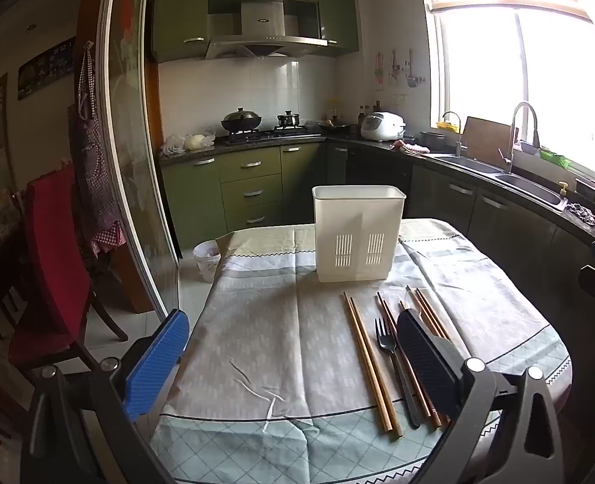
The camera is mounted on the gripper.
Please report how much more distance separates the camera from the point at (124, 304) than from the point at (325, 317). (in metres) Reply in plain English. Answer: Subtracting the depth of the point at (325, 317) from that of the point at (124, 304) gives 0.98 meters.
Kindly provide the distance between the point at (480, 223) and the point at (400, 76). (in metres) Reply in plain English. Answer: The segment joining the point at (480, 223) and the point at (400, 76) has a length of 1.42 meters.
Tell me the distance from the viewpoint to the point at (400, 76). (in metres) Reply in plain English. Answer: The distance from the camera to the point at (400, 76) is 1.56 meters.
